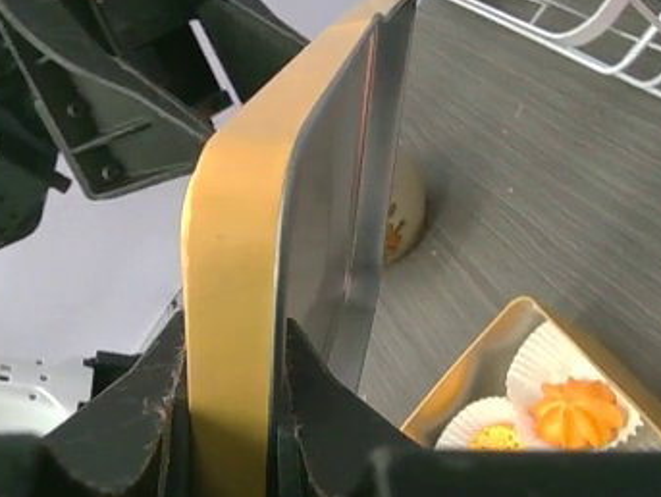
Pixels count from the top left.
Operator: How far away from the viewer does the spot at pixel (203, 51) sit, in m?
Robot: roughly 0.356 m
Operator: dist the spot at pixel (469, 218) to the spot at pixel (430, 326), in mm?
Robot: roughly 83 mm
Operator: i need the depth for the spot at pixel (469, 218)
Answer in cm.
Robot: roughly 55.3 cm
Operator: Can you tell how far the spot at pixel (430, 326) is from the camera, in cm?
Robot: roughly 53.5 cm
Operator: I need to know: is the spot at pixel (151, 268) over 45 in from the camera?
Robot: no
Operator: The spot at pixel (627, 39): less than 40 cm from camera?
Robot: no
